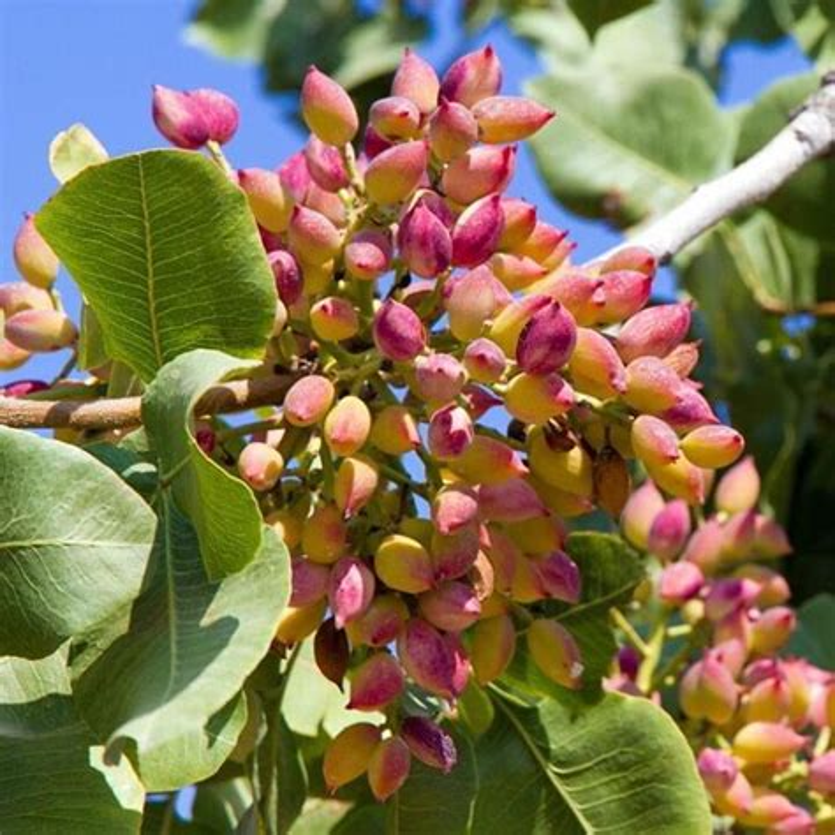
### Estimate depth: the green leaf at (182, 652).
The camera is 34.6 inches from the green leaf at (182, 652).

